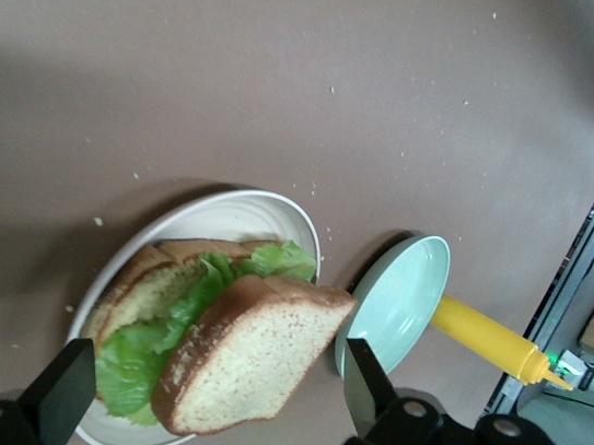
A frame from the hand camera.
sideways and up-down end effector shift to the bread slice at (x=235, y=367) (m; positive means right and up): [0.00, -0.04]
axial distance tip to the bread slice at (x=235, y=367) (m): 0.06
